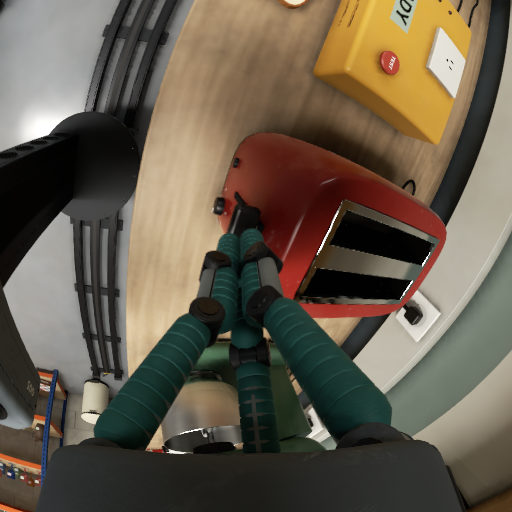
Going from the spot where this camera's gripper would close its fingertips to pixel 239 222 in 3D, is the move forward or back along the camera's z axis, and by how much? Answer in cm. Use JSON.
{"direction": "forward", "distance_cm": 3.0}

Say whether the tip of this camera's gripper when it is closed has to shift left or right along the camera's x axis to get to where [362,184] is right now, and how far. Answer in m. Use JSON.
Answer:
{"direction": "right", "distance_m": 0.092}

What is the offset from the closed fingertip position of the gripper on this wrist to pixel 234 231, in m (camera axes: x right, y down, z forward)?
(-0.008, -0.018, 0.033)

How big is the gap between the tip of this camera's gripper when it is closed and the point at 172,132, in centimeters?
21.5

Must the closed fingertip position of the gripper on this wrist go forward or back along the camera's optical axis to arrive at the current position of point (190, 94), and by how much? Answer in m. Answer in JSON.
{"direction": "forward", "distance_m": 0.092}

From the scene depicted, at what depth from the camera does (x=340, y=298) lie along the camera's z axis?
24.6cm

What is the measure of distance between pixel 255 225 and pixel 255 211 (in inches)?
0.49

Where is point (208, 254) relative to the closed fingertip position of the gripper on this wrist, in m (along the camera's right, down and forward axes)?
(-0.016, 0.001, -0.034)

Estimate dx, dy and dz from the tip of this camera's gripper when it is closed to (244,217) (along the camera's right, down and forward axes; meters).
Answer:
(0.000, -0.028, 0.029)

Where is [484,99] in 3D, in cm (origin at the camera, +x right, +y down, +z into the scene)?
(53.4, -36.6, 32.3)

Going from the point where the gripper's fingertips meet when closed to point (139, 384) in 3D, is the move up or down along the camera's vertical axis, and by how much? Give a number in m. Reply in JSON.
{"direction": "down", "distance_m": 0.039}

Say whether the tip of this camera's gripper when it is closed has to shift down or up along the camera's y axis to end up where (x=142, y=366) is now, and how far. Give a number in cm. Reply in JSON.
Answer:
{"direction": "down", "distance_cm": 3.7}

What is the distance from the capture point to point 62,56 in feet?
1.982

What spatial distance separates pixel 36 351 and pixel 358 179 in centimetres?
241.2

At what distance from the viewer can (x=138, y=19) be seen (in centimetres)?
62.3

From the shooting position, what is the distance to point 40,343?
1.371m

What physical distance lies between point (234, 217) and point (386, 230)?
233 mm

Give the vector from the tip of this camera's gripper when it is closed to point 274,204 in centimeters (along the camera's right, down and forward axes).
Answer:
(2.4, -4.0, 3.2)

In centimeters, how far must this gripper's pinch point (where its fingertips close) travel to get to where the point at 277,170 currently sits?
8.4

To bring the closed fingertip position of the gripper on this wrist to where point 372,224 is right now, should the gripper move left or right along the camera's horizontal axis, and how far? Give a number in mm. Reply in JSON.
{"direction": "right", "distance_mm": 162}
